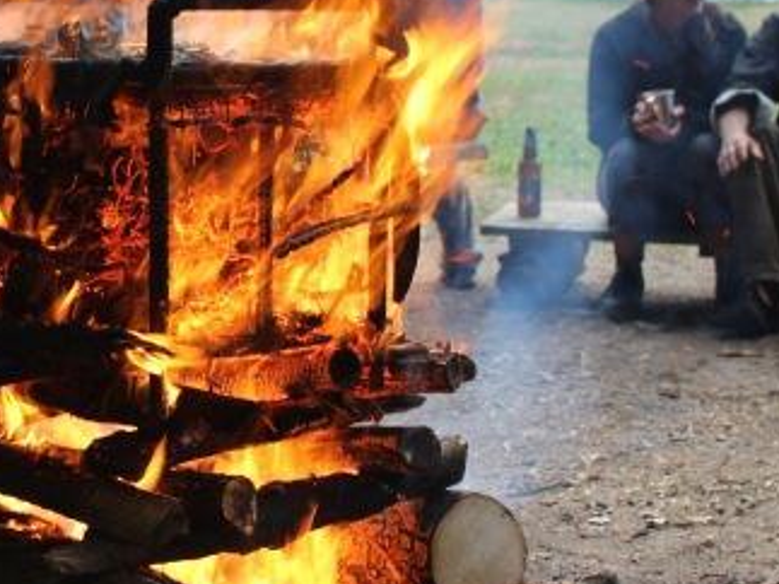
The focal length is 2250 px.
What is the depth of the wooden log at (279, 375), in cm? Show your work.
Edge pixels: (172, 380), (365, 358)
Physical size ≈ 33.4 cm
Size in the image = √((365 - 172)² + (380 - 358)²) = 194 px
Depth = focal length × physical size / size in the image = 2250 × 33.4 / 194 = 387.4 cm
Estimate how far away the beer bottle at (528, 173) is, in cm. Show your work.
Edge pixels: (530, 127), (529, 220)
Physical size ≈ 36.9 cm
Size in the image = √((530 - 529)² + (220 - 127)²) = 93 px
Depth = focal length × physical size / size in the image = 2250 × 36.9 / 93 = 892.7 cm
